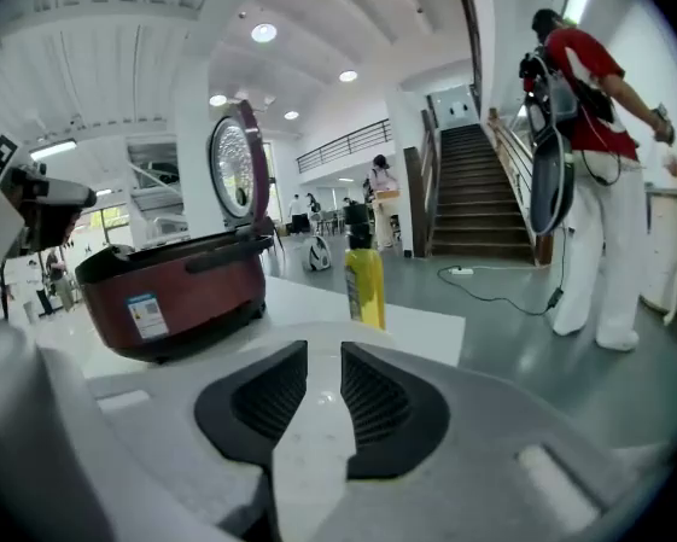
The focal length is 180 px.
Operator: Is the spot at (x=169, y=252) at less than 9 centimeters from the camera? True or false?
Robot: False
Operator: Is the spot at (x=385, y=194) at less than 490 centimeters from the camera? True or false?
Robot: True
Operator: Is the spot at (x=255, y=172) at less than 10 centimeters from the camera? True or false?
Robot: False
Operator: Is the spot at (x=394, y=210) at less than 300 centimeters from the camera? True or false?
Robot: True
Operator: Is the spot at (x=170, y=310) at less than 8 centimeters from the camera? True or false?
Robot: False
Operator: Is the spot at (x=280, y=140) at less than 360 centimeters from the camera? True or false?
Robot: False
